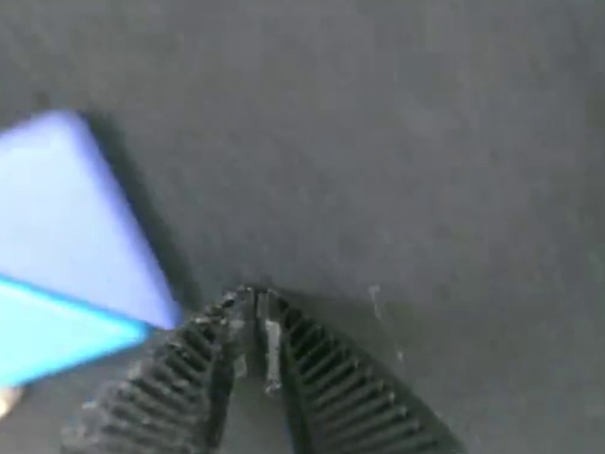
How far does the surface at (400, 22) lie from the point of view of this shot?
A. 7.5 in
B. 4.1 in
B
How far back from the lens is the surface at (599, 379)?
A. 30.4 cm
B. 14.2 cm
B
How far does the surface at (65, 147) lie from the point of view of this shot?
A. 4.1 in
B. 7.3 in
A
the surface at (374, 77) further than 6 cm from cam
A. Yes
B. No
A
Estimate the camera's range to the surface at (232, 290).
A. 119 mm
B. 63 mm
A
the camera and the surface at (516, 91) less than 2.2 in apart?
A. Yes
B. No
B
